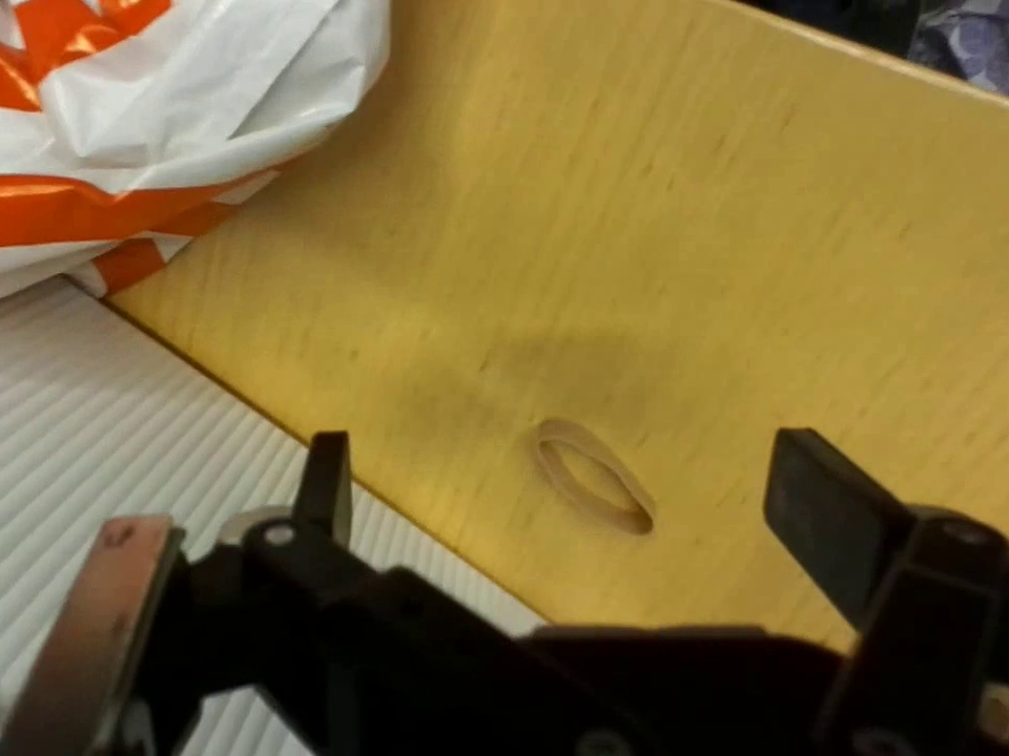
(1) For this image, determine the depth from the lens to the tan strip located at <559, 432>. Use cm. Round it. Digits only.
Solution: 29
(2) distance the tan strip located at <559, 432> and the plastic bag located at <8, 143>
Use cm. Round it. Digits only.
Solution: 20
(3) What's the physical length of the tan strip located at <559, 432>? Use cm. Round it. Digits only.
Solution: 6
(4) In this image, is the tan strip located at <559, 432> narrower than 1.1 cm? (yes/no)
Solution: no
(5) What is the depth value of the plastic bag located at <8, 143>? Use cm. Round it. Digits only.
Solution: 21
